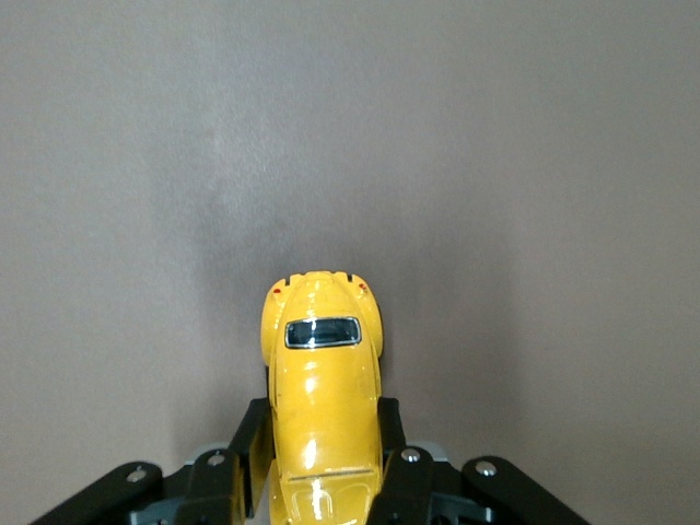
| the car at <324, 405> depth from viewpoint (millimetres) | 136 |
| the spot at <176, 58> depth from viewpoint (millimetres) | 174 |
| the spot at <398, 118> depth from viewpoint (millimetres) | 183 |
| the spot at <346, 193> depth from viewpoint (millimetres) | 180 |
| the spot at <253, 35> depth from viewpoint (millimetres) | 177 |
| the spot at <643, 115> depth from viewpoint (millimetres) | 193 |
